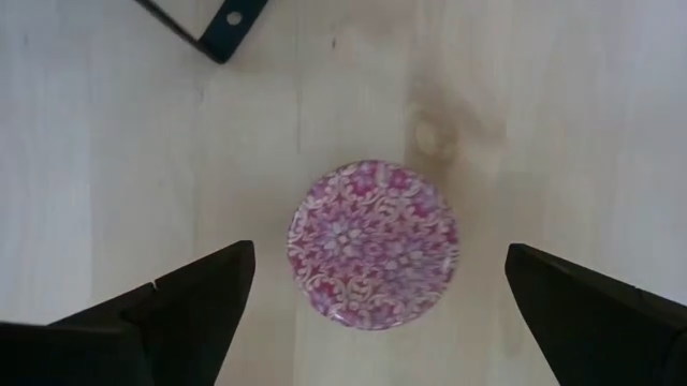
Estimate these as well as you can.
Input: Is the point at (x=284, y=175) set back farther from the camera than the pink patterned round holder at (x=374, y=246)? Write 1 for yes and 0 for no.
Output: 1
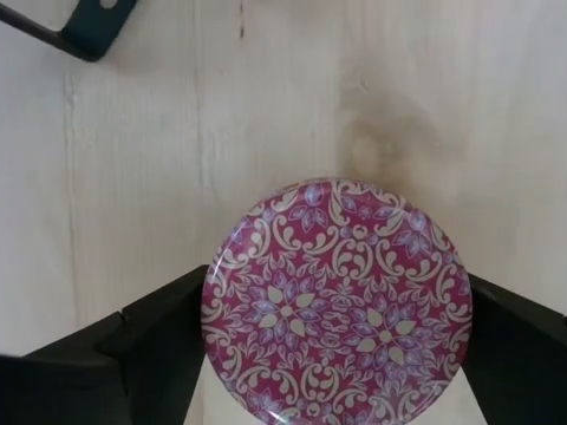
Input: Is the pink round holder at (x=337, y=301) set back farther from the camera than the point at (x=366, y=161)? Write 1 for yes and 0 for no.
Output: 0
